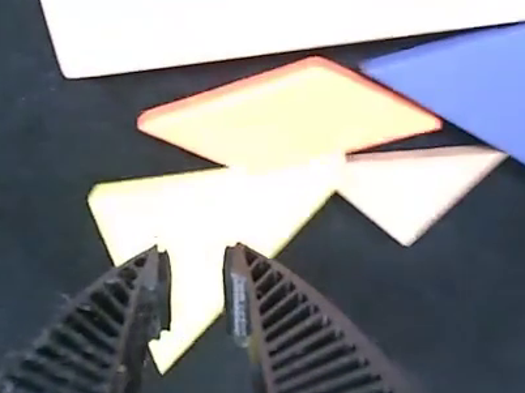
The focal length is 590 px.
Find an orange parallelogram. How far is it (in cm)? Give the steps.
Position in the image: (290, 119)
Edges: (275, 69), (299, 162)
Size in the image = sqrt((299 - 275)**2 + (162 - 69)**2) = 96 px
Physical size ~ 2.7 cm
Depth = focal length * physical size / size in the image = 590 * 2.7 / 96 = 16.6 cm
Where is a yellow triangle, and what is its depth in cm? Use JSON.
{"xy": [213, 217], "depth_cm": 17.4}
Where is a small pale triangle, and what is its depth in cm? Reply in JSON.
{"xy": [414, 182], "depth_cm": 16.6}
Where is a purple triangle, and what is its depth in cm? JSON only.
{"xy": [512, 93], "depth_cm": 15.1}
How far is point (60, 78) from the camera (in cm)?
15.8
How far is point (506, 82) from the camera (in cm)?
15.0
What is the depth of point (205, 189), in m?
0.17
